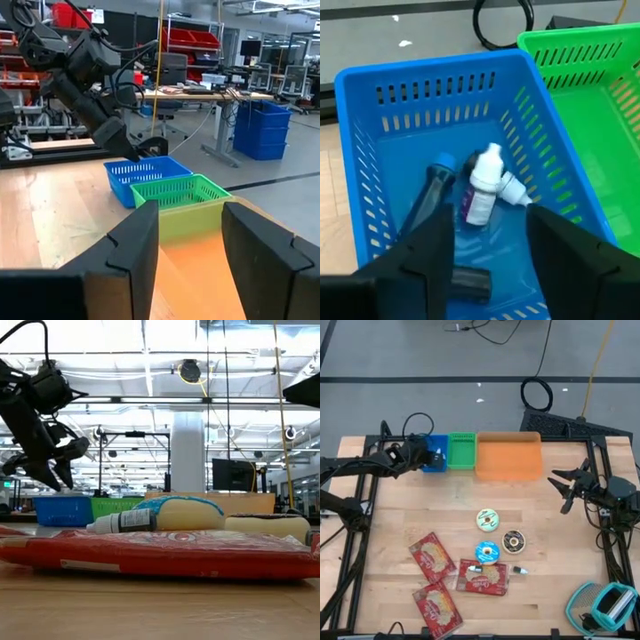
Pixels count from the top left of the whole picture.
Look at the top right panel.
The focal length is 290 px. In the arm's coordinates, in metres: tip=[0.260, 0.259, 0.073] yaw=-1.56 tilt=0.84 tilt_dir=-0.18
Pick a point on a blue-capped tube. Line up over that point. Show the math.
Blue-capped tube: pixel (435, 190)
Where the gripper would land: (455, 249)
Error right in the image ≈ -0.016 m
Error up in the image ≈ 0.030 m
Image right, in the arm's axes = (cos(yaw), sin(yaw)) = (cos(-1.56), sin(-1.56)) = (0.011, -1.000)
Image up, in the arm's axes = (-sin(yaw), cos(yaw)) = (1.000, 0.011)
Move = error right · image right + error up · image up = -0.016 · (0.011, -1.000) + 0.030 · (1.000, 0.011) = (0.030, 0.016) m
Goal = tip + move = (0.260, 0.259) + (0.030, 0.016) = (0.290, 0.275) m
Length of the move = √(0.030² + 0.016²) = 0.034 m
Lined up before moving (within 0.02 m)? 0.034 ≥ 0.02, so no
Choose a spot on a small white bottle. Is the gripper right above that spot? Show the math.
Small white bottle: pixel (483, 181)
Where the gripper would land: (455, 249)
Error right in the image ≈ 0.010 m
Error up in the image ≈ 0.033 m
Image right, in the arm's axes = (cos(yaw), sin(yaw)) = (cos(-1.56), sin(-1.56)) = (0.011, -1.000)
Image up, in the arm's axes = (-sin(yaw), cos(yaw)) = (1.000, 0.011)
Move = error right · image right + error up · image up = 0.010 · (0.011, -1.000) + 0.033 · (1.000, 0.011) = (0.033, -0.010) m
Goal = tip + move = (0.260, 0.259) + (0.033, -0.010) = (0.293, 0.249) m
Length of the move = √(0.033² + (-0.010)²) = 0.034 m
Lined up (within 0.02 m)? 0.034 ≥ 0.02, so no
